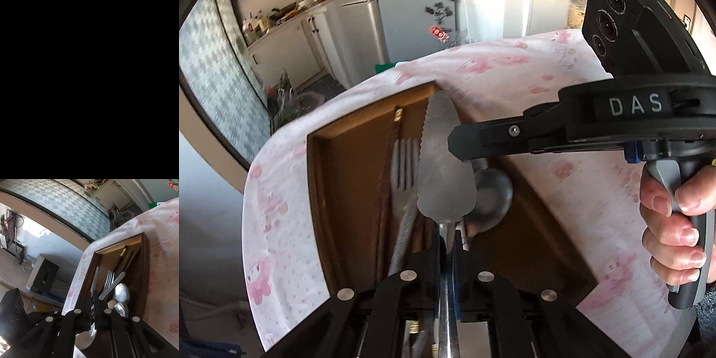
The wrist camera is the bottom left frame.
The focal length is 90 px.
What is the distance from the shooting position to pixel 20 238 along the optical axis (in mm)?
661

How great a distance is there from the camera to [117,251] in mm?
233

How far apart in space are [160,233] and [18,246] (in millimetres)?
1099

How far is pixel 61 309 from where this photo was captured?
3.845ft

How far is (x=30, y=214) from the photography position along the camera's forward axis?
49.1 centimetres

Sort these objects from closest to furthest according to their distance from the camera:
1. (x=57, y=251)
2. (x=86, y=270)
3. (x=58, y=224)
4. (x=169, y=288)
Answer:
1. (x=169, y=288)
2. (x=86, y=270)
3. (x=58, y=224)
4. (x=57, y=251)

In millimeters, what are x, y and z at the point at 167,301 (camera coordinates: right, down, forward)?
(114, 48, 91)

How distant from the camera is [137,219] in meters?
0.223

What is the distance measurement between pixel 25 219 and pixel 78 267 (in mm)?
570

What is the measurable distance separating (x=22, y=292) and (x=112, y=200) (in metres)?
2.256

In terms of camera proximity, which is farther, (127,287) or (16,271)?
(16,271)

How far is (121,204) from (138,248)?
1.908 meters

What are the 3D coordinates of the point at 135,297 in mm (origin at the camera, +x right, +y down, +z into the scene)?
(78, 49, 135)

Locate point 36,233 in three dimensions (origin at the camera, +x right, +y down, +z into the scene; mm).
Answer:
(-431, -280, 606)

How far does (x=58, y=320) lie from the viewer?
73mm

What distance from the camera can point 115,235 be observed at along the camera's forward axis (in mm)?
290

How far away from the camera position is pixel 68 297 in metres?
0.362

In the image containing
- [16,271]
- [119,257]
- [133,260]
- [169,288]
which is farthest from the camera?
[16,271]

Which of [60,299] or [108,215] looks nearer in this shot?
[60,299]

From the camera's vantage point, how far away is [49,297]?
99.3cm

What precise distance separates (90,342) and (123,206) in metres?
2.110

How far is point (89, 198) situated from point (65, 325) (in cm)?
191.2

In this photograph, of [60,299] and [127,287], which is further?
[60,299]
